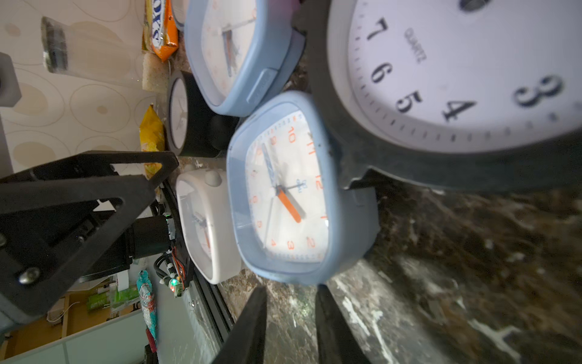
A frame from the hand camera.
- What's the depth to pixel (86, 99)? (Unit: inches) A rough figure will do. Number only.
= 18
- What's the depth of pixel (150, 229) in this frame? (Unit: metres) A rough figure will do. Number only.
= 0.34
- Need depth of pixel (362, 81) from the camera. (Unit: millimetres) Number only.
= 78
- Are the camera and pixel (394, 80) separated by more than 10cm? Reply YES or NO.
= NO.
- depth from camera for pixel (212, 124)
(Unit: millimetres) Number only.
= 204
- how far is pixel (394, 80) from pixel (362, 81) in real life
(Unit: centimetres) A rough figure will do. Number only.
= 1
